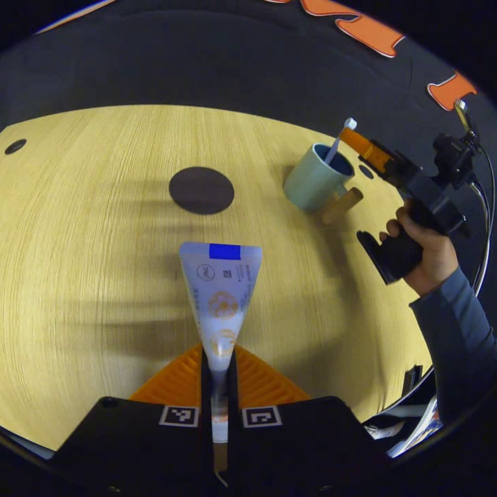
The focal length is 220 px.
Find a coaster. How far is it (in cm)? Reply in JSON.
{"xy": [201, 190], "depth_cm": 32.5}
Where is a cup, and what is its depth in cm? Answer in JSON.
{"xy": [314, 183], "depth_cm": 29.6}
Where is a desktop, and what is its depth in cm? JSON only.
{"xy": [52, 276], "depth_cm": 21.8}
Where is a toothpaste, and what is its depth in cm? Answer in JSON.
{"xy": [220, 297], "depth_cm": 12.3}
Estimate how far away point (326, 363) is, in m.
0.24
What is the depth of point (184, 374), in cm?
10.5
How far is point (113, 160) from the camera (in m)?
0.32
